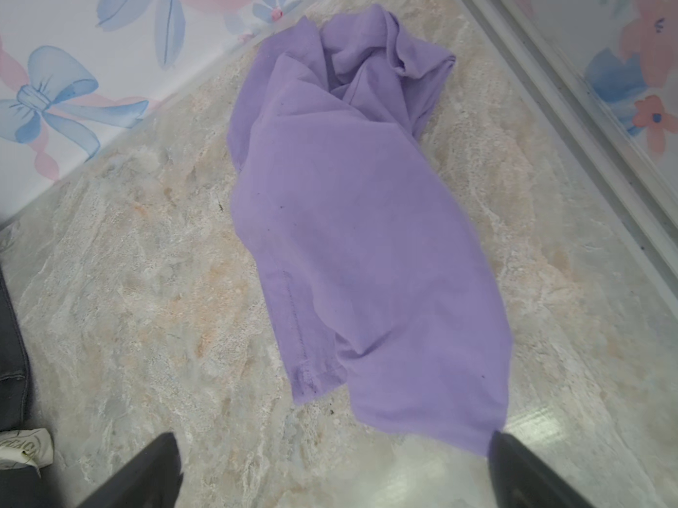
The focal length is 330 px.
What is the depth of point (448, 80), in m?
0.314
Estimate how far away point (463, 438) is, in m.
0.217
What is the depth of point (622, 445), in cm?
22.7
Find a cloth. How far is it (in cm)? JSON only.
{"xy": [383, 304], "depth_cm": 24.0}
